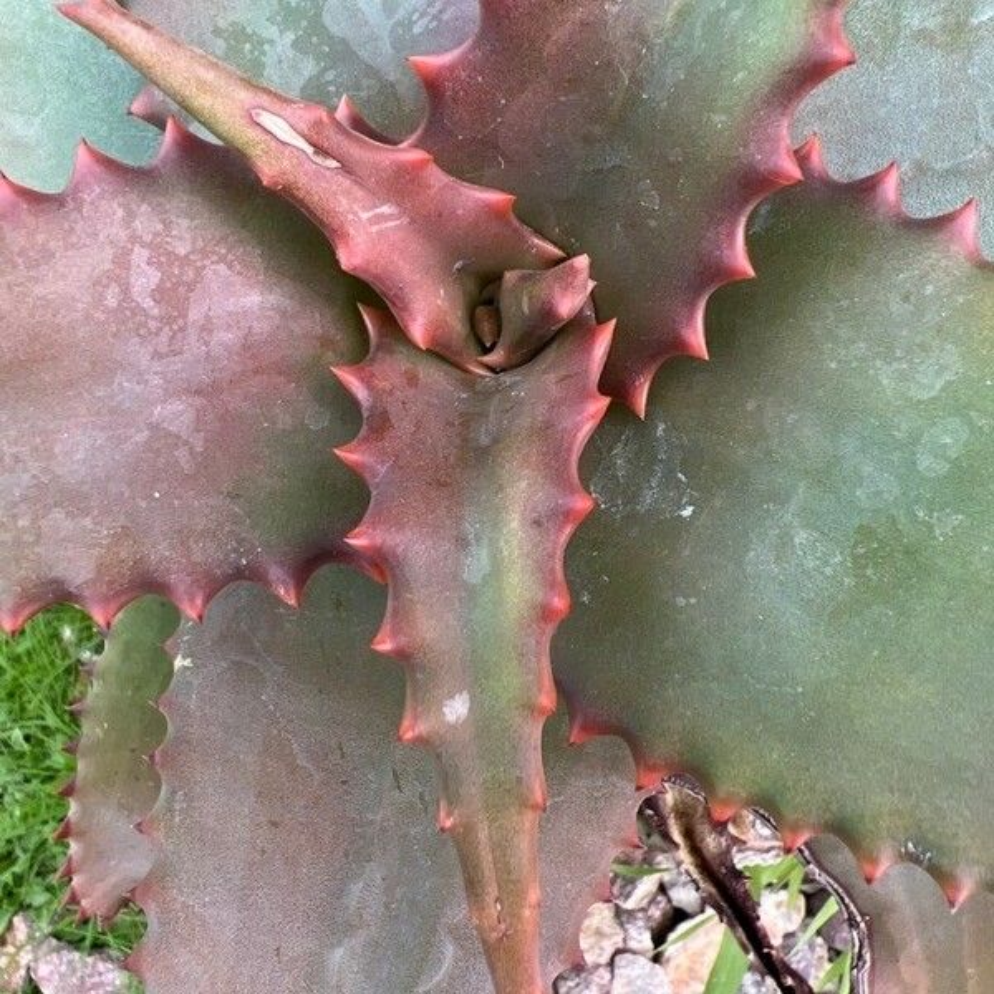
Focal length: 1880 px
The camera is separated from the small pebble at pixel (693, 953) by 89 centimeters.
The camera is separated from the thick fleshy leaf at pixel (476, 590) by 51 centimeters.
